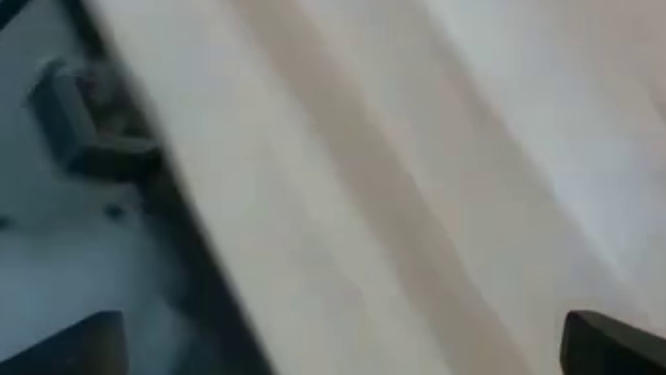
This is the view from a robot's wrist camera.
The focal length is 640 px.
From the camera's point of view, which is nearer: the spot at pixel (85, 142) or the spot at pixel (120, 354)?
The spot at pixel (120, 354) is closest.

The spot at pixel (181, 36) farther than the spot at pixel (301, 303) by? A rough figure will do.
I'd say 4cm.

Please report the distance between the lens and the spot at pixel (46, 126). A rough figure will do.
28cm, roughly.

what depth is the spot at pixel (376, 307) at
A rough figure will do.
Approximately 27cm.

